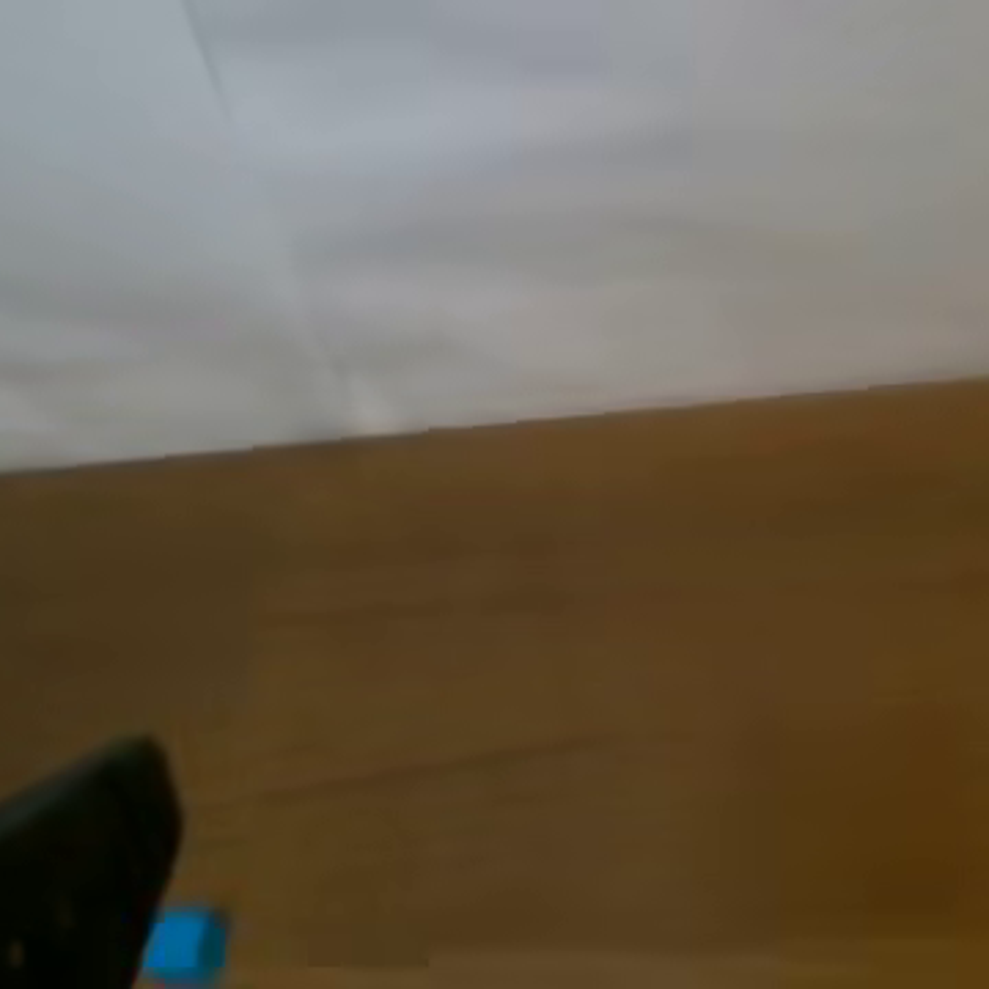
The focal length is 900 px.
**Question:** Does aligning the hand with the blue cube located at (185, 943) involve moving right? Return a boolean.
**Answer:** false

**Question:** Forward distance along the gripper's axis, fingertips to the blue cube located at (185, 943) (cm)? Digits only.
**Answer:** 20.6

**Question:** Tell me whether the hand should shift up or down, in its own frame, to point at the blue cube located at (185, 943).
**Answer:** down

